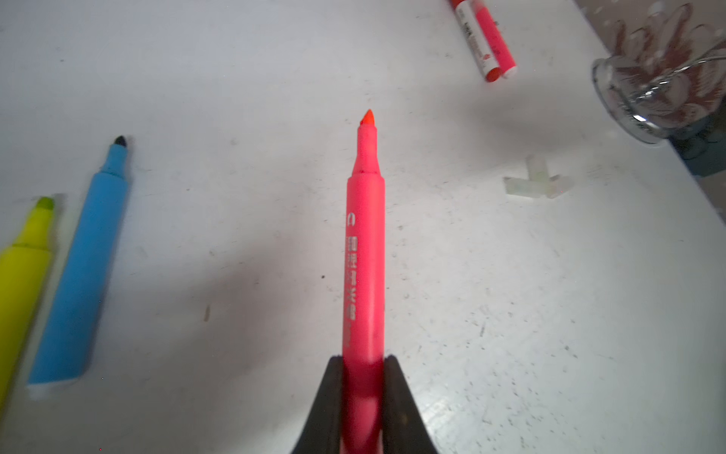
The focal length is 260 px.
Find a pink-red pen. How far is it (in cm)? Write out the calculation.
Position in the image: (363, 243)
Edges: (344, 281), (384, 282)
Apparent size = sqrt((384 - 344)^2 + (282 - 281)^2) = 40 px
Physical size ≈ 1.4 cm
Distance = focal length * physical size / apparent size = 260 * 1.4 / 40 = 9.1 cm
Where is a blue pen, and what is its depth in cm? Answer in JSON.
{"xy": [84, 275], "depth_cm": 12.2}
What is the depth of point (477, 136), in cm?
26.6
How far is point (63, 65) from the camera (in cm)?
16.0
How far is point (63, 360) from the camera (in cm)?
11.1
